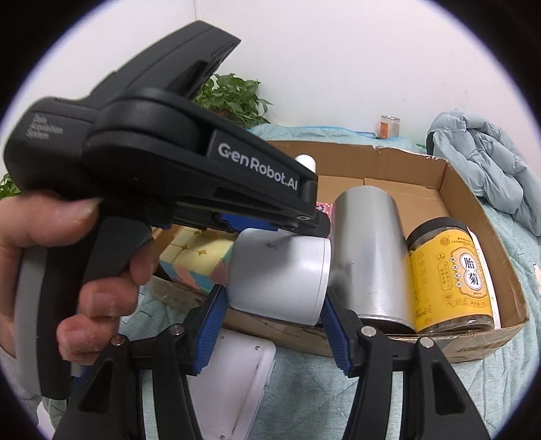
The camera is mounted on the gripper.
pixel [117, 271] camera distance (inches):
2.8
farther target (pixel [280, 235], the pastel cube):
pastel cube
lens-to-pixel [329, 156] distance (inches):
15.4
